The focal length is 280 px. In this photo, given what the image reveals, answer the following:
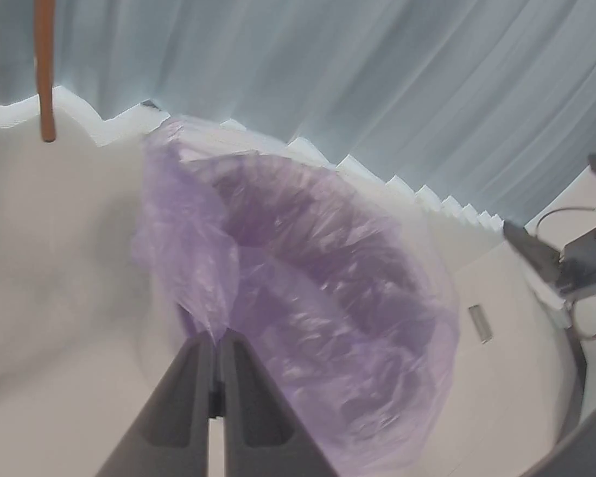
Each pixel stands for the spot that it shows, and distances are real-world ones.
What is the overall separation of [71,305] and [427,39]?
80.5cm

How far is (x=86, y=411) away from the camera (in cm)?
22.6

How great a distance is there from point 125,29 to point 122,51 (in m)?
0.040

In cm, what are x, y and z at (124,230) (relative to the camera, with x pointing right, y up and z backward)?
(-25.2, 0.6, -36.3)

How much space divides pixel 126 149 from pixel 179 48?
0.218 metres

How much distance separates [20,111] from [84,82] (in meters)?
0.149

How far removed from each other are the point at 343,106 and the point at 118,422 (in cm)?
75.0

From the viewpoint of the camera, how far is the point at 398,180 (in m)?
0.967

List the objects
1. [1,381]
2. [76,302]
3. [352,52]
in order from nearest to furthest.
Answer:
[1,381], [76,302], [352,52]

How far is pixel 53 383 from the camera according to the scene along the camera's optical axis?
0.216 metres

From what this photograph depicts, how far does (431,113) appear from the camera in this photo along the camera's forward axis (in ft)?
2.380

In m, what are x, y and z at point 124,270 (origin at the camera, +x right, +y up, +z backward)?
(-0.231, -0.051, -0.336)

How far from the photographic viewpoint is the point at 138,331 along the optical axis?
311 mm

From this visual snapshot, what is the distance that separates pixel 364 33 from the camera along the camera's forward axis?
43.3 cm

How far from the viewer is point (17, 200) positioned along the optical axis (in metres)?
0.269

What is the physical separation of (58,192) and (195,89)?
30.2cm

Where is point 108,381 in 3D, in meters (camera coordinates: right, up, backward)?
(-0.200, -0.175, -0.260)

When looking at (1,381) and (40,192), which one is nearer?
(1,381)

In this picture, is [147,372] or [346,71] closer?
[147,372]

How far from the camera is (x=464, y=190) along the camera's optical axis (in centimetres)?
113.4

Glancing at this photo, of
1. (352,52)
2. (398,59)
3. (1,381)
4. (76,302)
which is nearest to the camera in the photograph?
(1,381)

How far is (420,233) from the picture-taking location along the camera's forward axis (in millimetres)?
900

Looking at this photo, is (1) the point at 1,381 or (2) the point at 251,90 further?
(2) the point at 251,90
